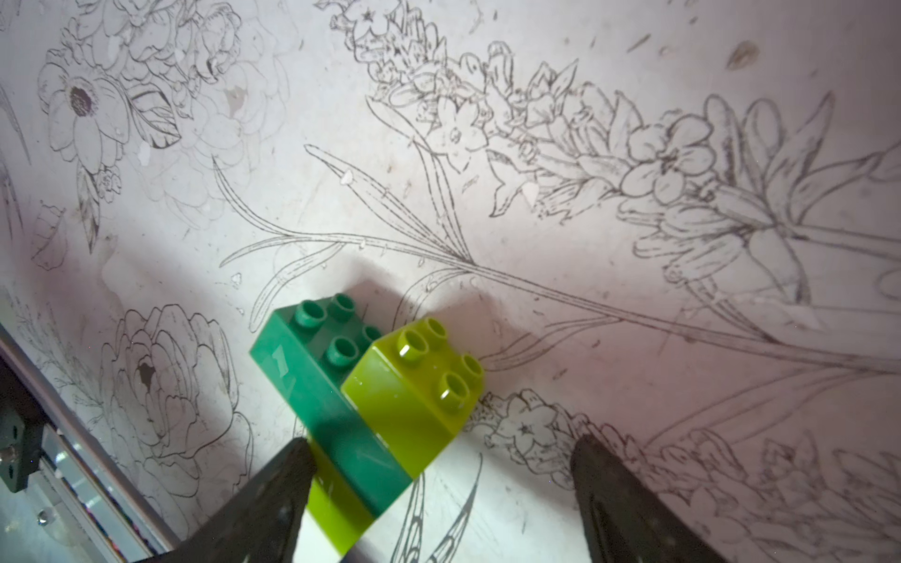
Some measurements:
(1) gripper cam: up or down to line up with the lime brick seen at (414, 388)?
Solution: up
